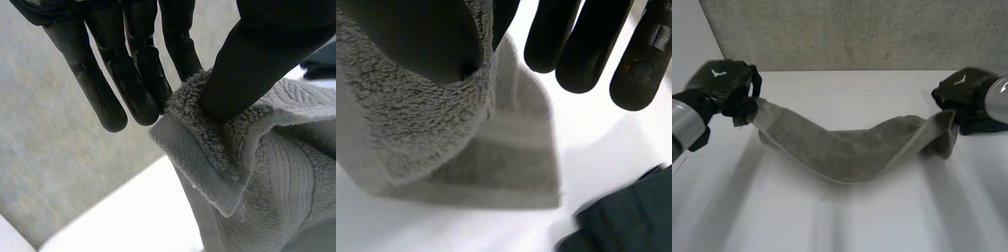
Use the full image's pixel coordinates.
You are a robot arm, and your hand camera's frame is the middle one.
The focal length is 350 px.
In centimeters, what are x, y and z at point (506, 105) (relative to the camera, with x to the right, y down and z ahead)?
(0.3, -2.3, 39.1)

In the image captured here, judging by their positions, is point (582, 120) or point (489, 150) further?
point (582, 120)

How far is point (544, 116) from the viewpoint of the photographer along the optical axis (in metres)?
0.420

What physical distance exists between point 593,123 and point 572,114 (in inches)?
1.55

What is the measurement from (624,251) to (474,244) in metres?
0.145

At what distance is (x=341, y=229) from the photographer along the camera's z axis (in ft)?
0.875

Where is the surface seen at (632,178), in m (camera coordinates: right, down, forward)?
(0.175, 0.072, 0.475)

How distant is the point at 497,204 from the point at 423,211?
7.2 centimetres

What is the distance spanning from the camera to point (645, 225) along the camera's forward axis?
0.364 metres

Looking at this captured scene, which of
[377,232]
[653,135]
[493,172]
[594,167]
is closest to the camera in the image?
[377,232]

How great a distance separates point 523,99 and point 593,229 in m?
0.160

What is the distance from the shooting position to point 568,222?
0.385 meters

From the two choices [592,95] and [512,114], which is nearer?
[512,114]

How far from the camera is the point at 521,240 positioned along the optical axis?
34.5 cm

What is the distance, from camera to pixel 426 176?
314 millimetres

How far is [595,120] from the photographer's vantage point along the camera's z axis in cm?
47.4

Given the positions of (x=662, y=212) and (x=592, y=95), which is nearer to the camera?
(x=662, y=212)

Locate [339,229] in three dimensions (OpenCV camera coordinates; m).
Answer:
(-0.119, 0.075, 0.266)

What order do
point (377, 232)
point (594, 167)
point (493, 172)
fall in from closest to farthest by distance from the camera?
point (377, 232)
point (493, 172)
point (594, 167)

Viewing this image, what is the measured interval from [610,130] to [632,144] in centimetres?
4.6

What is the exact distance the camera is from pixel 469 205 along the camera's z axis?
32.8cm

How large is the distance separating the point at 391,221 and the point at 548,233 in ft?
0.521

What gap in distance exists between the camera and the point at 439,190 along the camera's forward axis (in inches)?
12.45
